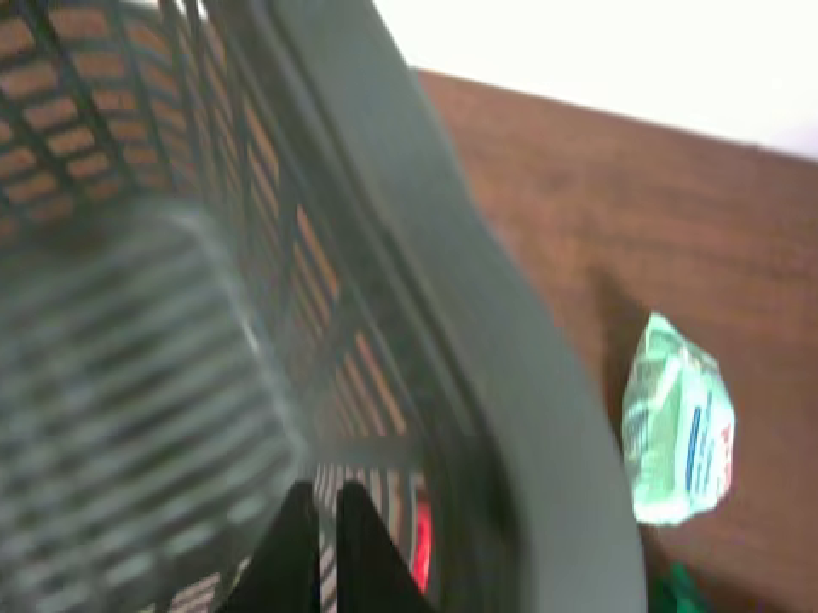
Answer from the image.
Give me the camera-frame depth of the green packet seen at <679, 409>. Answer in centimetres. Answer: 32.1cm.
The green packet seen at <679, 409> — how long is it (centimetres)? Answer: Roughly 11.0cm.
